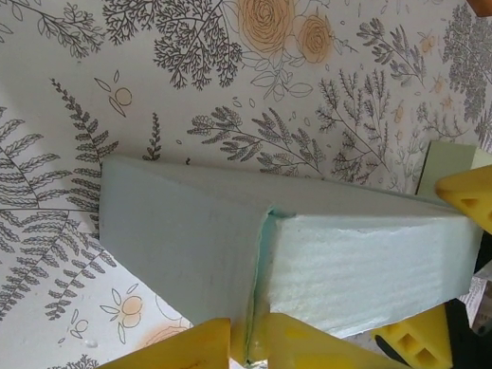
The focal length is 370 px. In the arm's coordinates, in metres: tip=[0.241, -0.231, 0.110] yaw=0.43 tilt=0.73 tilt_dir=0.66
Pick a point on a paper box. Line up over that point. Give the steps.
Paper box: at (236, 246)
Going straight down, the gripper lands at: (200, 301)
Offset right in the picture ≈ 0.003 m
Offset up in the picture ≈ 0.021 m
Picture right, in the arm's axes = (cos(yaw), sin(yaw)) = (cos(0.43), sin(0.43)) = (0.909, 0.417)
Picture up, in the arm's axes = (-sin(yaw), cos(yaw)) = (-0.417, 0.909)
Move = offset right · picture right + offset up · picture up = 0.003 · (0.909, 0.417) + 0.021 · (-0.417, 0.909) = (-0.006, 0.020) m
New position = tip + move = (0.241, -0.231) + (-0.006, 0.020) = (0.235, -0.211) m
Length of the move = √((-0.006)² + 0.020²) = 0.021 m
Lined up before moving (within 0.02 m)? 0.021 ≥ 0.02, so no
